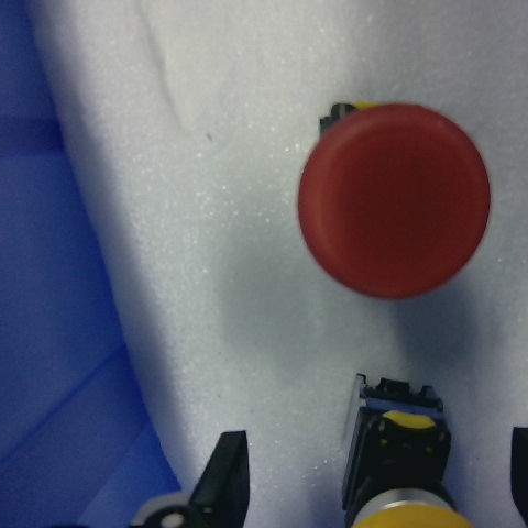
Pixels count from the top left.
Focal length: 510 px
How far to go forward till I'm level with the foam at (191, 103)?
15 mm

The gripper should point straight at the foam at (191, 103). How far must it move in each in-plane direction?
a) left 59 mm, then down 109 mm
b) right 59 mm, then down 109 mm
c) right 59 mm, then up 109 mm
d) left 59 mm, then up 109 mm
d) left 59 mm, then up 109 mm

